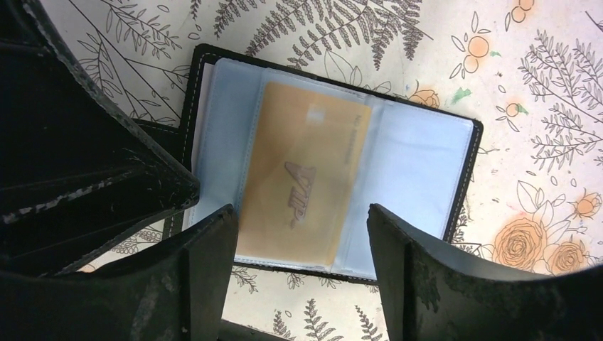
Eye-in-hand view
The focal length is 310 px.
The orange-yellow card: which way does the flowery table cover @ <493, 60> have to move to get there, right or left?
(A) right
(B) left
Answer:
(B)
Is the orange-yellow card over 3 centimeters wide?
(A) Yes
(B) No
Answer:
(A)
Toward the orange-yellow card, does the flowery table cover @ <493, 60> need to move up or down in the image?
(A) up
(B) down
Answer:
(B)
